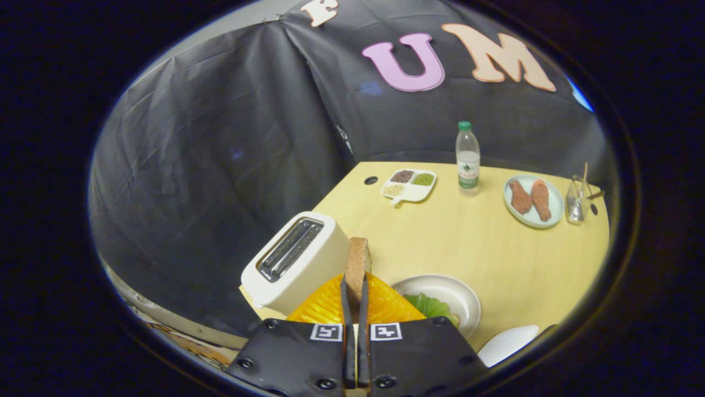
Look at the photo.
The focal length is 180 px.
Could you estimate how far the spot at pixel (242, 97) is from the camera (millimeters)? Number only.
507
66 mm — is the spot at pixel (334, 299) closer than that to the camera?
No.
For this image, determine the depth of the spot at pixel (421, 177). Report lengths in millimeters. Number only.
548
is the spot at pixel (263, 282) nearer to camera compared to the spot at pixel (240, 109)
Yes.
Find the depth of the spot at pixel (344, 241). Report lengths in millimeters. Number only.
316
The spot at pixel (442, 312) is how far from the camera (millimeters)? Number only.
215
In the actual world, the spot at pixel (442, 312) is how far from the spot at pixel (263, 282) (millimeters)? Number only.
281
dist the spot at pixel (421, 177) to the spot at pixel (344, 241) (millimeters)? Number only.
372
